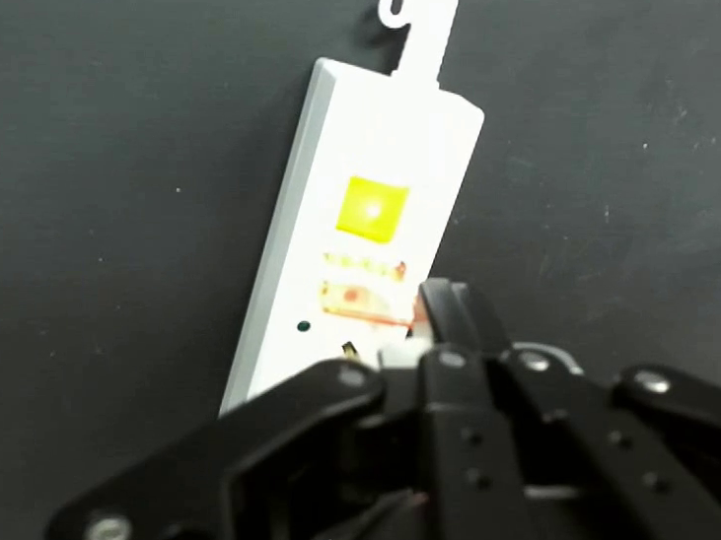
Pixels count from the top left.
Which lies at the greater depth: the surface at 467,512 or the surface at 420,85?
The surface at 420,85.
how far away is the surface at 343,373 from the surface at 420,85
About 14.0 centimeters.
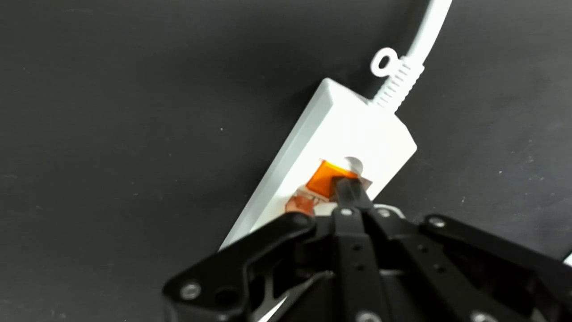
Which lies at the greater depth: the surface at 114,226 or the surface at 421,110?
The surface at 114,226.
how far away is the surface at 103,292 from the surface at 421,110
About 28.5 centimeters.
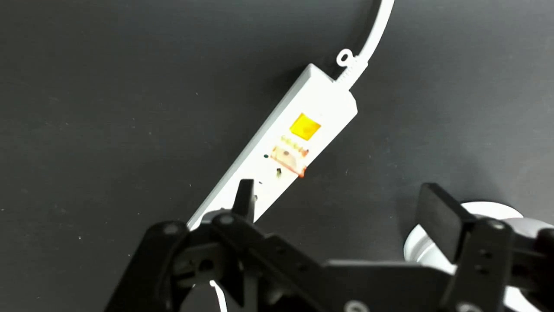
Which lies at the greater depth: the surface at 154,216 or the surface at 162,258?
The surface at 154,216.
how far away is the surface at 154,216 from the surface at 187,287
About 29.8 centimeters.
